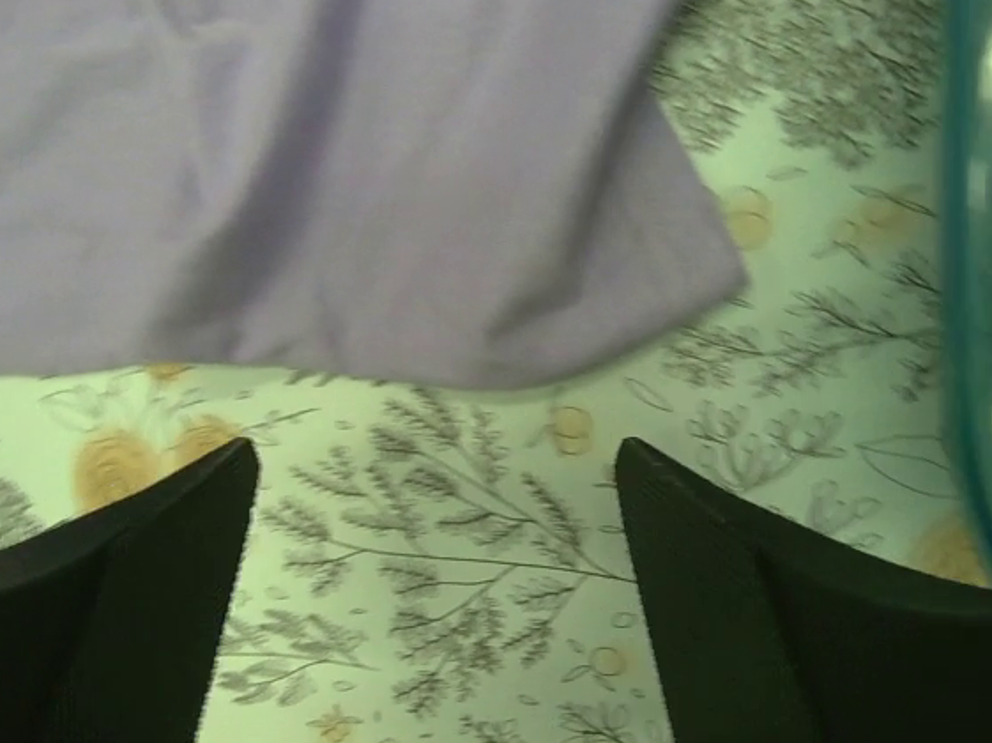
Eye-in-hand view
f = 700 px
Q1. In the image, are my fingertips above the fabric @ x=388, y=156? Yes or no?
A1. no

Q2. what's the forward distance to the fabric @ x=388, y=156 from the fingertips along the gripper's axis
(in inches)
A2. 3.6

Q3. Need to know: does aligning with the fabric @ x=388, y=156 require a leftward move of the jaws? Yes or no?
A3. yes

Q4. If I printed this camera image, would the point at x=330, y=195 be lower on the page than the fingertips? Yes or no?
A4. no

